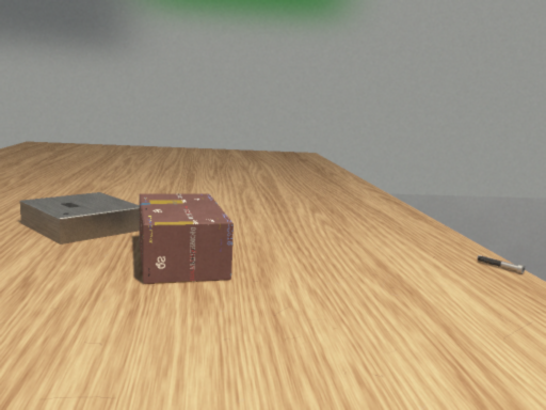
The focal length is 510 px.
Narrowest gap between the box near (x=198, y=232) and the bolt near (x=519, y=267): 6.5 inches
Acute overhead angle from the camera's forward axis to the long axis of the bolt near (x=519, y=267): 44 deg
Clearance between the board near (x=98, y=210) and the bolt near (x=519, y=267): 9.1 inches
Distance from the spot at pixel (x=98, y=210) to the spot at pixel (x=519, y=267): 10.9 inches
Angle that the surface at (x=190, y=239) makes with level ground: 90 deg
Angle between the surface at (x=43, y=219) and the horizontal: 90 deg
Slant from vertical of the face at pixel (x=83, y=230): 0 deg
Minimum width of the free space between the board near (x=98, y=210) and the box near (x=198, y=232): 0.9 inches
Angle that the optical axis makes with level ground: 12 deg
